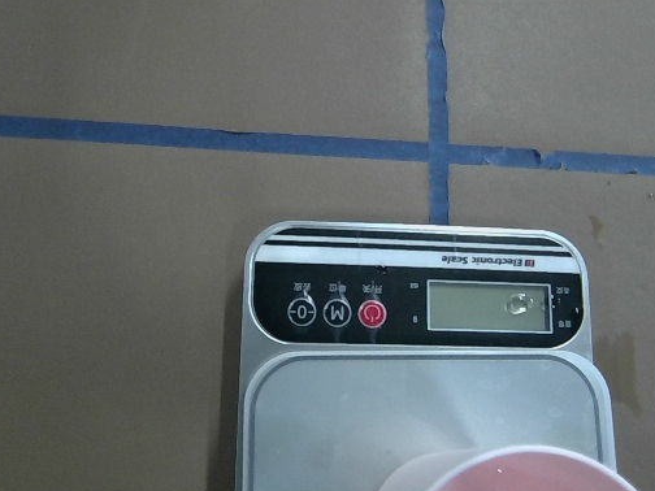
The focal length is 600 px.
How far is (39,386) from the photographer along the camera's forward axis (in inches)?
10.06

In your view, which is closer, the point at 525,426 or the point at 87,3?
the point at 525,426

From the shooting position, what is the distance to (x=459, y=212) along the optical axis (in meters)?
0.285

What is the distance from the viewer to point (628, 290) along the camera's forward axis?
0.284 m

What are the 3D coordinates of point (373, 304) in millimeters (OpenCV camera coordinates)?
(20, 25, 257)

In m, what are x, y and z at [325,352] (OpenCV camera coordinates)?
(-0.001, 0.045, 0.252)

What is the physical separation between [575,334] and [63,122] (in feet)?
0.813

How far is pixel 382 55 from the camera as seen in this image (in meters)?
0.297

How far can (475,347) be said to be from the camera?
0.845 ft

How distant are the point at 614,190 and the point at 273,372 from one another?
18.6 centimetres

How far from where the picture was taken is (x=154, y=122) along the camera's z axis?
0.925ft

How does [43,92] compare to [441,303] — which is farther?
[43,92]

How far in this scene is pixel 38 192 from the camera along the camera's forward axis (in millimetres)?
272

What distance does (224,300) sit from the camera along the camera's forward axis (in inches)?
10.57

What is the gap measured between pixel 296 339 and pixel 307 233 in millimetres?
46

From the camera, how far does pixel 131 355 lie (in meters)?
0.261

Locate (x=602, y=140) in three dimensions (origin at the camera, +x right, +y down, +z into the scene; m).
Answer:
(0.136, -0.052, 0.298)

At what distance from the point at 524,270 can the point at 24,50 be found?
0.818 ft

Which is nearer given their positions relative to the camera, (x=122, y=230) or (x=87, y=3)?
(x=122, y=230)

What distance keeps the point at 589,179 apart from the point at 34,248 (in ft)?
0.851

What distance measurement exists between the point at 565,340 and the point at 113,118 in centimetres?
22.7
